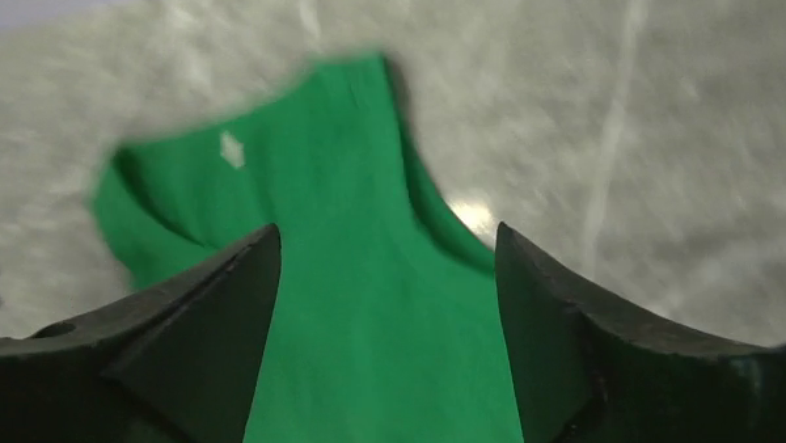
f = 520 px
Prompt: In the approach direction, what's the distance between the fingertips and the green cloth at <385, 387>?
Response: About 0.026 m.

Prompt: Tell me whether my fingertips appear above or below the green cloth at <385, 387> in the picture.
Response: Above.

